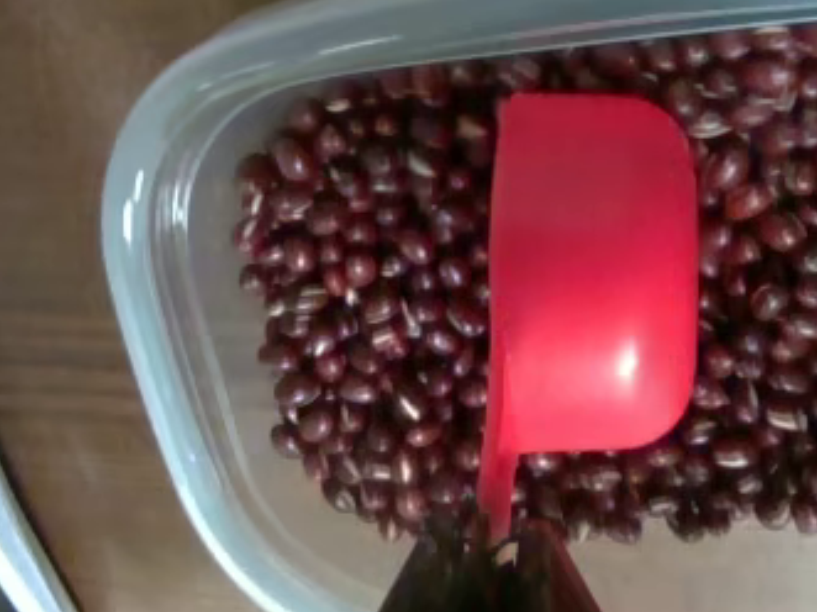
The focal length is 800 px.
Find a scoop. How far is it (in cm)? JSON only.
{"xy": [596, 188], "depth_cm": 11.4}
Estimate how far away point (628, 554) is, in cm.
21.5
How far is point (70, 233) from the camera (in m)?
0.229
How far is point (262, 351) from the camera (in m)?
0.150
